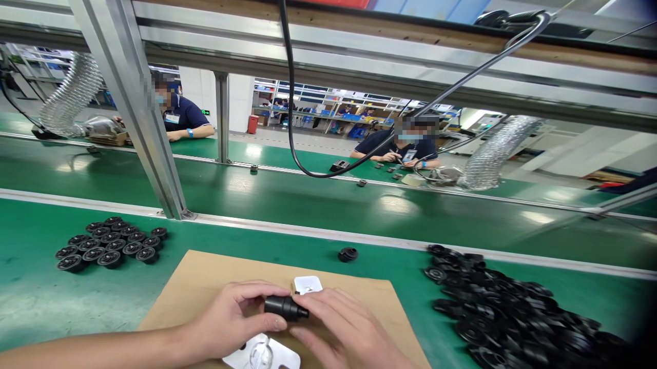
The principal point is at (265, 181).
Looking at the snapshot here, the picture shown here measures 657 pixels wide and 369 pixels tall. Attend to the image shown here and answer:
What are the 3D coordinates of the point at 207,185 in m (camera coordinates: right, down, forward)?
(-0.233, 0.023, 0.640)

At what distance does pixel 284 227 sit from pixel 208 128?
0.924 metres

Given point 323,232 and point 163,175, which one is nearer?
point 163,175

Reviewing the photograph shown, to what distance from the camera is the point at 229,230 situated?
1.395 ft

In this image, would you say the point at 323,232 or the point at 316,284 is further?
the point at 323,232

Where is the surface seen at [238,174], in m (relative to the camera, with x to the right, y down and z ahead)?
(-0.123, -0.045, 0.745)

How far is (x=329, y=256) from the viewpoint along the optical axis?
396mm

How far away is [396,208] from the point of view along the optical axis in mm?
680

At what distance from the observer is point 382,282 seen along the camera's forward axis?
342 millimetres

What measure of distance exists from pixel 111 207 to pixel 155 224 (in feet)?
0.506

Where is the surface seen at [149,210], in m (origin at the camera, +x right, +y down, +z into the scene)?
(-0.335, 0.109, 0.462)

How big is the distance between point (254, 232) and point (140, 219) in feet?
1.054

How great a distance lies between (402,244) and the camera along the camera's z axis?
1.532ft

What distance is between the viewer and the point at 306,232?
1.484ft

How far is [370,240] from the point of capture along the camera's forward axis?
0.460 m

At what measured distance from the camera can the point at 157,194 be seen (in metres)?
0.374

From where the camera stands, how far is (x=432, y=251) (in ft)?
1.494

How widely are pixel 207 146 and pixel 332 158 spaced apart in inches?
35.87

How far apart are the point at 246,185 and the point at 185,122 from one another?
33.86 inches

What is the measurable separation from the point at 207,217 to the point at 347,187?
0.634 meters
